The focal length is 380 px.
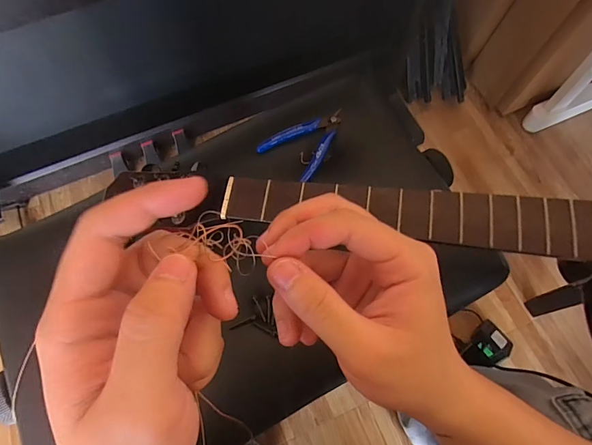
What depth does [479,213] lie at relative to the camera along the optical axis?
0.337m

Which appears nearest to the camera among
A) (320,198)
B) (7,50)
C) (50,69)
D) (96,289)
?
(96,289)

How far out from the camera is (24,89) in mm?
940

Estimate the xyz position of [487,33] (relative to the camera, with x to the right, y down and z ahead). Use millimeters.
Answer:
(516, -507, 1028)

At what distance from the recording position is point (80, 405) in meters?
0.138

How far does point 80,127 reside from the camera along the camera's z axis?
1102 mm

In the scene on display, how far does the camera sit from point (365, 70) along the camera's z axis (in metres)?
1.046

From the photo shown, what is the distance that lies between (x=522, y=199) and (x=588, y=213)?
0.052 metres

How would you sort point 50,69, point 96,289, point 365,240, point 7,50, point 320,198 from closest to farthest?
1. point 96,289
2. point 365,240
3. point 320,198
4. point 7,50
5. point 50,69

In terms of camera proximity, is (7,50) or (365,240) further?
(7,50)

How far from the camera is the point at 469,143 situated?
1076 mm

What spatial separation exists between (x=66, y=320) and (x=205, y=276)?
0.055 meters

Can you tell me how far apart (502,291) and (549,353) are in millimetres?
159

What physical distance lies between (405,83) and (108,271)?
1079mm

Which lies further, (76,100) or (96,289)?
(76,100)

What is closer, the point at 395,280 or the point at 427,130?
the point at 395,280

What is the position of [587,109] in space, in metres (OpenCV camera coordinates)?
(0.800, -0.310, 1.049)

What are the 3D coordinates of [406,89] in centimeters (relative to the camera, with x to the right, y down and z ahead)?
(31.4, -37.6, 108.5)

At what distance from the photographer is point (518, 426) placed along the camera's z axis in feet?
0.701

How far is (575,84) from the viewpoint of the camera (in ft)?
3.080

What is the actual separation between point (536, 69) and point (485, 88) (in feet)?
0.461

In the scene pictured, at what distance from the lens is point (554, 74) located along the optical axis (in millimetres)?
943

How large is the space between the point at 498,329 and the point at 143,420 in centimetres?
91.1
